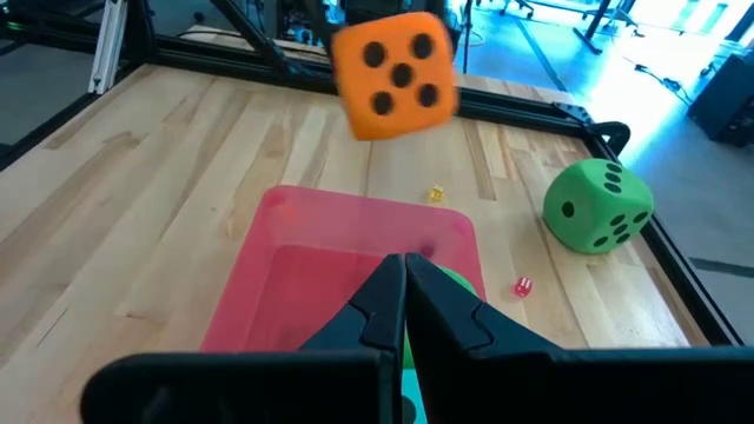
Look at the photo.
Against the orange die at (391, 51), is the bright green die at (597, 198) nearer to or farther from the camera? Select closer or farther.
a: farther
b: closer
a
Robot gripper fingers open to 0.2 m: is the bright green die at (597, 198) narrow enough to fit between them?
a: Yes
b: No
a
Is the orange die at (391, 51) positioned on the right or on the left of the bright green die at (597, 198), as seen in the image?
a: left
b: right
a
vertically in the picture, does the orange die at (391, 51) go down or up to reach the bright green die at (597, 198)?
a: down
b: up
a
